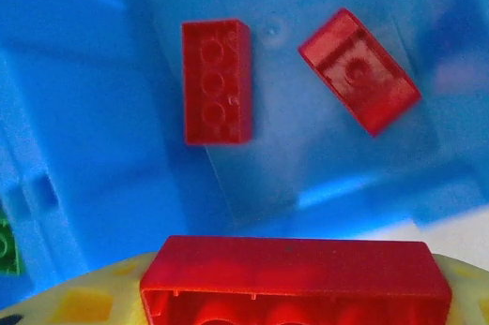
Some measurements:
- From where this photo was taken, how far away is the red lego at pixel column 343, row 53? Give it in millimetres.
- 183 mm
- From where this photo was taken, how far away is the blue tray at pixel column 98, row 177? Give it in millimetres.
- 132 mm
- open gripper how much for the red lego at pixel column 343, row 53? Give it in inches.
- 1.2 in
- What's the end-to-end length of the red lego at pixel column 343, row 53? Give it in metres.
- 0.058 m
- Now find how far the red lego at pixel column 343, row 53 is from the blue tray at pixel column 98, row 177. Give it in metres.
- 0.123 m
